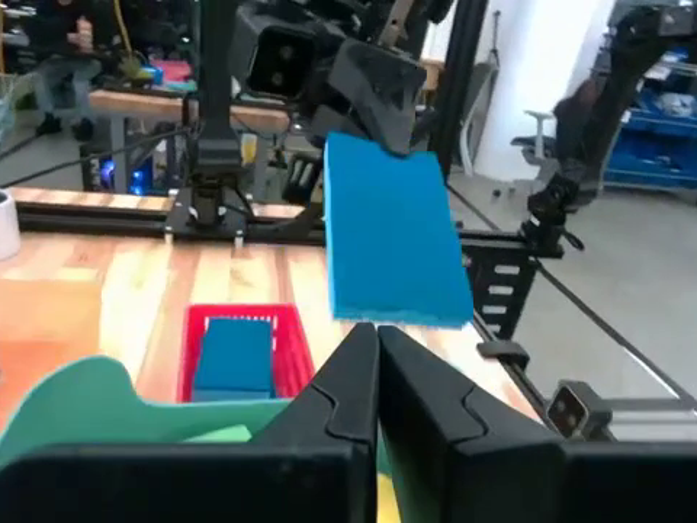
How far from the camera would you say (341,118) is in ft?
0.979

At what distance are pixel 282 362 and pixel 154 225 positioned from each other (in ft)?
1.295

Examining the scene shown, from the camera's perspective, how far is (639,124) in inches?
169.86

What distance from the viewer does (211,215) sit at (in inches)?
29.03

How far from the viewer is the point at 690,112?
434.2cm

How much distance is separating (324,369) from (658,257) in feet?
12.990

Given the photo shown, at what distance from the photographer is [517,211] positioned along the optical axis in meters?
3.815

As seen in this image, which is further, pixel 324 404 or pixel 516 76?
pixel 516 76

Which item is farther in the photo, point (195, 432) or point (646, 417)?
point (646, 417)

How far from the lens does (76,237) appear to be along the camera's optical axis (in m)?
0.711

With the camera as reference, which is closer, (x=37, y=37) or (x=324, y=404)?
(x=324, y=404)

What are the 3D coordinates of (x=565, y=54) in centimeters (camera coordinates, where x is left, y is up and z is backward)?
(-170.3, 162.6, -372.8)

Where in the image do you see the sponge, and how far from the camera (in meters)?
(395, 234), 0.222 meters

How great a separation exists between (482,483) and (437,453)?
0.014 metres

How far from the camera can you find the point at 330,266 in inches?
8.01

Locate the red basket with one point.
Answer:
(292, 337)

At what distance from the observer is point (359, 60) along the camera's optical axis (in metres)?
0.281

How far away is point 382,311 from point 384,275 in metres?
0.017

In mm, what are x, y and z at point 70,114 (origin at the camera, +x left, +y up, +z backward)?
(2395, 1268, -3969)
